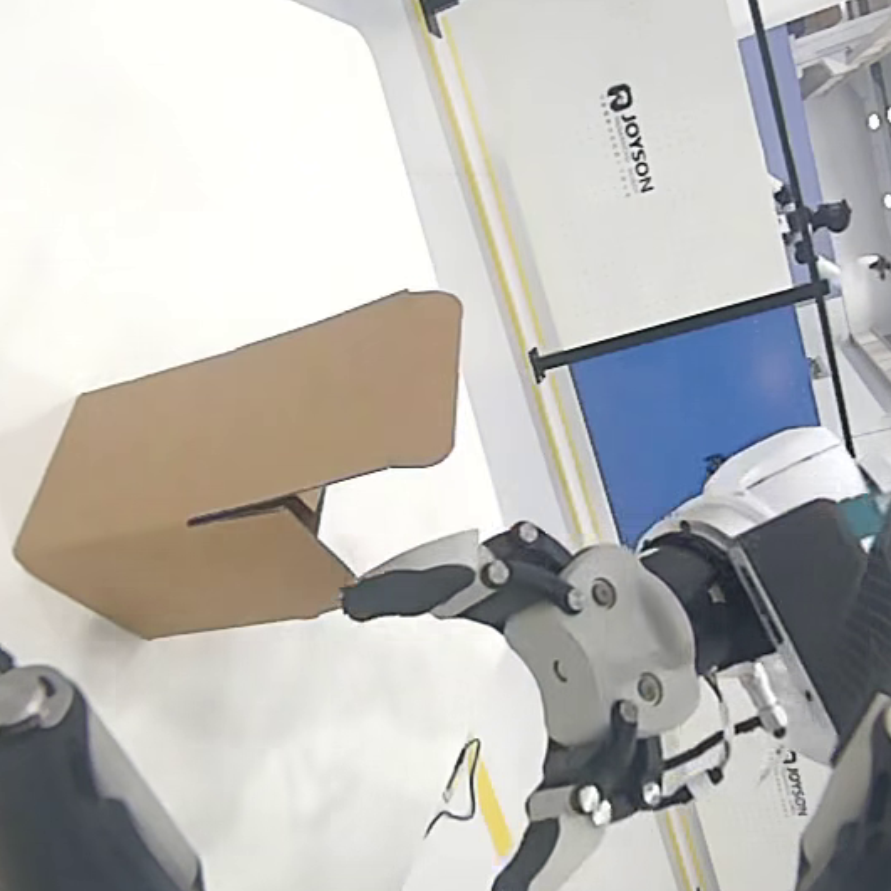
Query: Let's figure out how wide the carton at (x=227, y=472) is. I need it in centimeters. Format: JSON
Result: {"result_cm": 10.8}
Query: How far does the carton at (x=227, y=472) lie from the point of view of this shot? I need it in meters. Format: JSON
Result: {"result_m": 0.273}
